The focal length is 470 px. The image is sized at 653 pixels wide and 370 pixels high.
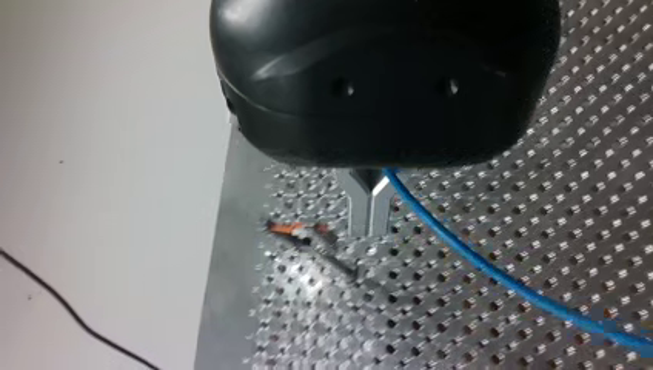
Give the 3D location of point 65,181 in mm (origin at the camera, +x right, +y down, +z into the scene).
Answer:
(-753, -52, 1329)

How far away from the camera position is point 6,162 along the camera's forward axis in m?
1.41

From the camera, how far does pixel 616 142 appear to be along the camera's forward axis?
0.39 m

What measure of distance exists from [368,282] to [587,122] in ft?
0.76

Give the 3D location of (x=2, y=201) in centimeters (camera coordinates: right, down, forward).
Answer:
(-96.2, 0.5, 136.8)

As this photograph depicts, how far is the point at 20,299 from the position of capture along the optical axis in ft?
3.69

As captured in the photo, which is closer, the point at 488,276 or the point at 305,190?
the point at 488,276

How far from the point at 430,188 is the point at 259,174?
6.41 inches

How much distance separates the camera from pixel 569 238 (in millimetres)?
373

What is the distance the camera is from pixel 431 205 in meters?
0.41

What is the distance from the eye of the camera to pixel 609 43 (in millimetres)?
414

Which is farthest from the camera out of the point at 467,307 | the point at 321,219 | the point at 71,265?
the point at 71,265

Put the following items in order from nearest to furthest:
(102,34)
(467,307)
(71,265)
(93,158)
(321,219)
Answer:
(467,307)
(321,219)
(71,265)
(93,158)
(102,34)

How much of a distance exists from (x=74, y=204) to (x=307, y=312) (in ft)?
3.68

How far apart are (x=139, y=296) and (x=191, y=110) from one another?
514mm

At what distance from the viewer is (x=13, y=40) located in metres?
1.55

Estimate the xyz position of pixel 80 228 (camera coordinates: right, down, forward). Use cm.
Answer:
(-66.9, 7.8, 125.3)

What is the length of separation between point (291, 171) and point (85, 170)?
1.10 metres

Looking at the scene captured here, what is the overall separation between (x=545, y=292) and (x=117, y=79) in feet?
4.52

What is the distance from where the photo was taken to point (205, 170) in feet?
3.94

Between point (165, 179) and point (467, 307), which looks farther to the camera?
point (165, 179)

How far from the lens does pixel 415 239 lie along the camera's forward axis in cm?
40.1
